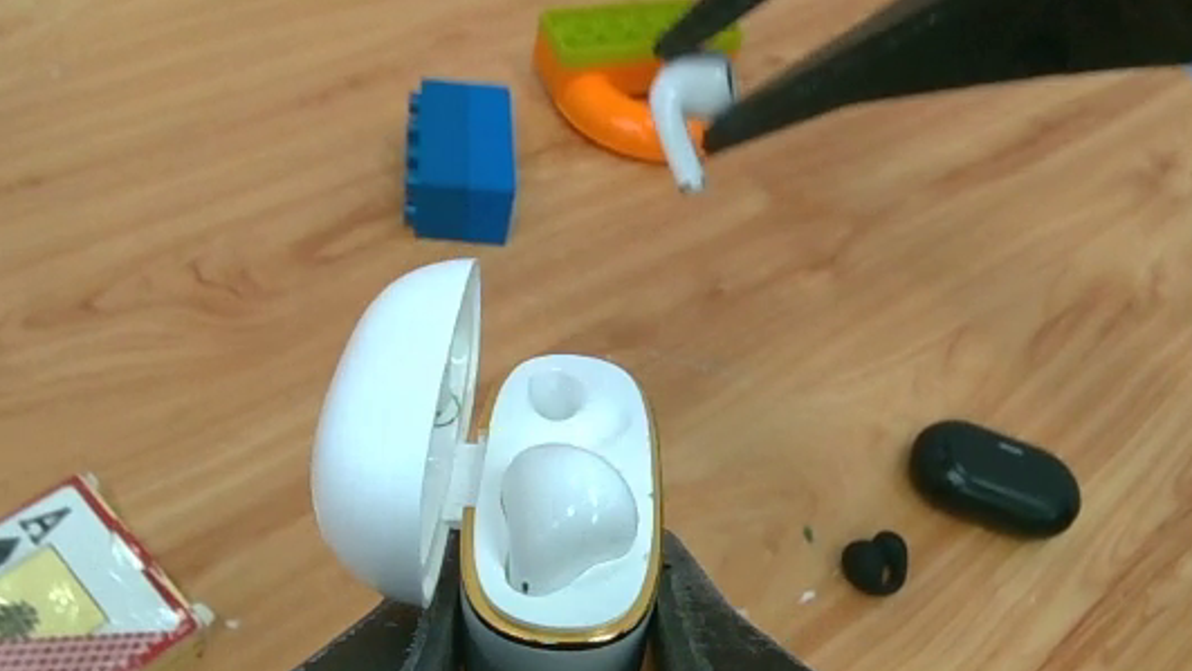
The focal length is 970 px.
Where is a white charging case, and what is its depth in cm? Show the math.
Location: (542, 483)
Opposite edges: (357, 323), (641, 644)
Apparent size = √((641 − 357)² + (644 − 323)²) = 429 px
Actual size ≈ 4.8 cm
Depth = focal length × actual size / apparent size = 970 × 4.8 / 429 = 10.9 cm
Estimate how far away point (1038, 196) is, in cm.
50.2
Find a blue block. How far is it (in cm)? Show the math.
Location: (463, 173)
Opposite edges: (406, 159), (516, 164)
Apparent size = √((516 − 406)² + (164 − 159)²) = 110 px
Actual size ≈ 4.4 cm
Depth = focal length × actual size / apparent size = 970 × 4.4 / 110 = 38.8 cm
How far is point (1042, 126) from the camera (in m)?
0.538
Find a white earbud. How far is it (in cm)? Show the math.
Location: (694, 88)
Opposite edges: (692, 54), (692, 191)
Apparent size = 191 − 54 = 137 px
Actual size ≈ 2.9 cm
Depth = focal length × actual size / apparent size = 970 × 2.9 / 137 = 20.5 cm
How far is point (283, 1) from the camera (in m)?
0.469
